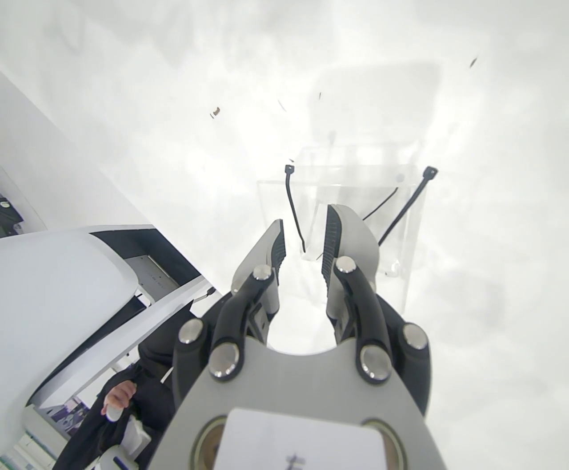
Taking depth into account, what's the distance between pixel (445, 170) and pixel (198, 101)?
roughly 18.9 cm
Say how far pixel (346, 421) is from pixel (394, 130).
roughly 13.0 cm
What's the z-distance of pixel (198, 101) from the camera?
roughly 16.3 cm
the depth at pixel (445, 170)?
roughly 11.5 cm
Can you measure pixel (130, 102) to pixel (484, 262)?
roughly 32.4 cm
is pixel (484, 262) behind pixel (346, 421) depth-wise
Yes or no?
yes
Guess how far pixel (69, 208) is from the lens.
roughly 205.0 cm
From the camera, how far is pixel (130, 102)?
roughly 19.4 cm
